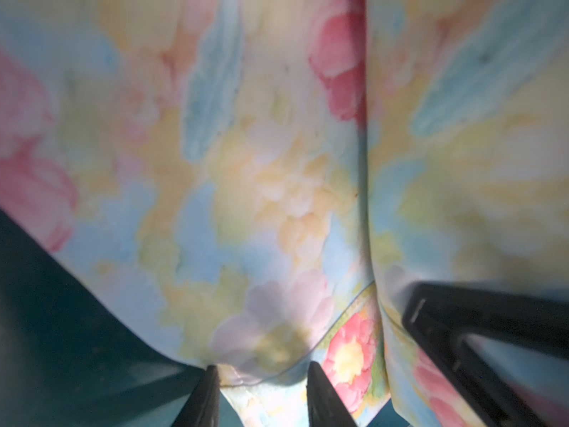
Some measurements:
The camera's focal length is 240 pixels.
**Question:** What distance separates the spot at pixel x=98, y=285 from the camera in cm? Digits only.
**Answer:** 5.6

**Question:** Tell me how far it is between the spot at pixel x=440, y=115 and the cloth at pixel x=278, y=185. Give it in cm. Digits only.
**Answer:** 4.1

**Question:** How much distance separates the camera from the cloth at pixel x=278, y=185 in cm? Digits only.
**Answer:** 6.9

